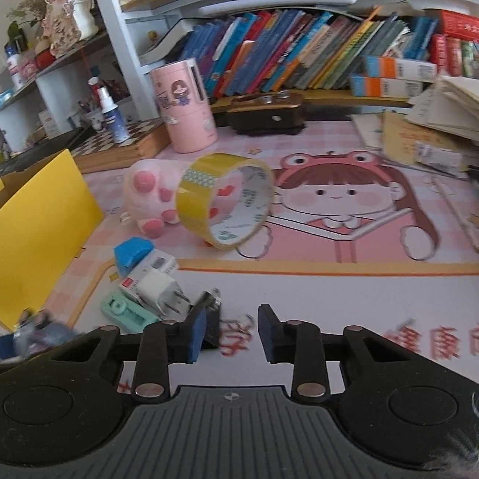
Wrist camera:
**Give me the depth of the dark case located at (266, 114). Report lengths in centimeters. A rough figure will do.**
42 centimeters

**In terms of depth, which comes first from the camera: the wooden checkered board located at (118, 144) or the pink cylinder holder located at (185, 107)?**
the pink cylinder holder

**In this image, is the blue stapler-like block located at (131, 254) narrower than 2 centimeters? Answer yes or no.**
no

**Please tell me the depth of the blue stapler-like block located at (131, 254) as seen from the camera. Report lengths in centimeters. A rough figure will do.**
26 centimeters

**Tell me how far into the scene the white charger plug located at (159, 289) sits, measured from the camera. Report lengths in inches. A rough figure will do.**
8 inches

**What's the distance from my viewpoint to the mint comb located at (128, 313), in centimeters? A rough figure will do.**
21 centimeters

